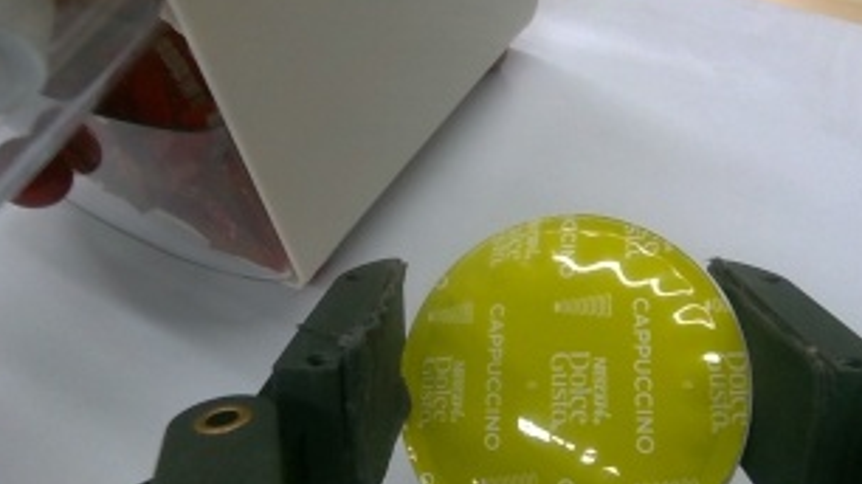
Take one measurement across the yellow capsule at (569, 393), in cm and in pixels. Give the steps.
True size ≈ 4.7 cm
Opposite edges: (416, 399), (751, 387)
Size in pixels = sqrt((751 - 416)^2 + (399 - 387)^2) = 335 px
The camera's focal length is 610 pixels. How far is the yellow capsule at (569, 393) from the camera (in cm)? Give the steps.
Distance = focal length * true size / size in pixels = 610 * 4.7 / 335 = 8.6 cm
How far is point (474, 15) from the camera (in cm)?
20.5
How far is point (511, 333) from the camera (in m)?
0.089
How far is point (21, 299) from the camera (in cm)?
19.9
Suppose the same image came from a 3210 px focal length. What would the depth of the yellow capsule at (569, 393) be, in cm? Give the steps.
Distance = focal length * true size / size in pixels = 3210 * 4.7 / 335 = 45.0 cm
